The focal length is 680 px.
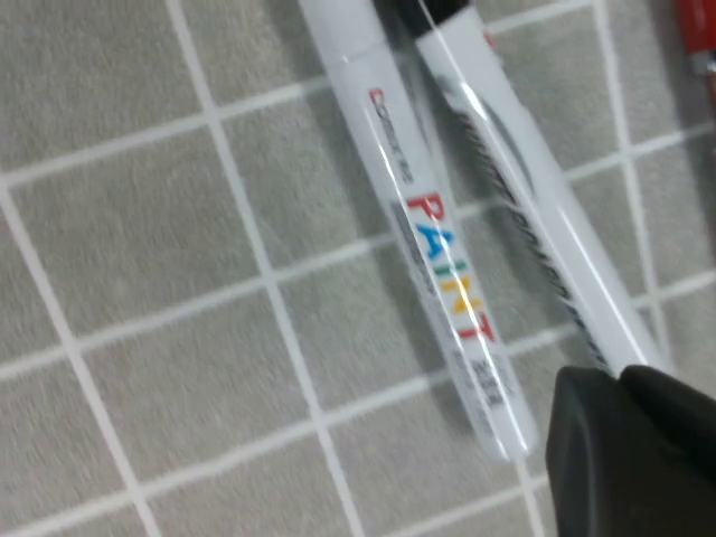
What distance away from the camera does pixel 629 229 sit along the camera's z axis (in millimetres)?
183

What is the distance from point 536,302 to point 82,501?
12.7cm

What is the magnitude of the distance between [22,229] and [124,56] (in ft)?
0.144

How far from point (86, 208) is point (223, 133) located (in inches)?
1.36

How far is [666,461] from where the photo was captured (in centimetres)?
7.5

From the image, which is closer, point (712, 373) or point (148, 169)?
point (148, 169)

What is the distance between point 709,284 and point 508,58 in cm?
8.6

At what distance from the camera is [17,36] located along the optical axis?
0.465 ft

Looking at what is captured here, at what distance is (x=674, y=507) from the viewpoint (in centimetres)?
6.0

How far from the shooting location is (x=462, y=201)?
0.173m

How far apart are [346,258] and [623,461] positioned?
10.3 centimetres

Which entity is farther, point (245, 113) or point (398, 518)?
point (398, 518)

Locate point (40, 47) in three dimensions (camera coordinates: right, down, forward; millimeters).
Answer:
(-65, -48, 143)

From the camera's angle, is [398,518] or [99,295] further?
[398,518]

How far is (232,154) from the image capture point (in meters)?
0.157

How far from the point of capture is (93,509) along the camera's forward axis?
17.3 centimetres

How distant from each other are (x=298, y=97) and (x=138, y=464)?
9.9 centimetres

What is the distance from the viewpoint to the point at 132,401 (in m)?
0.164

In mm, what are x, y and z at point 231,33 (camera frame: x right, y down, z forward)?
(-26, -54, 150)

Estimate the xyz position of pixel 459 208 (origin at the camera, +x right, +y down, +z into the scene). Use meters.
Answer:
(0.028, -0.018, 0.174)

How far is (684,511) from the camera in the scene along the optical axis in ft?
0.190
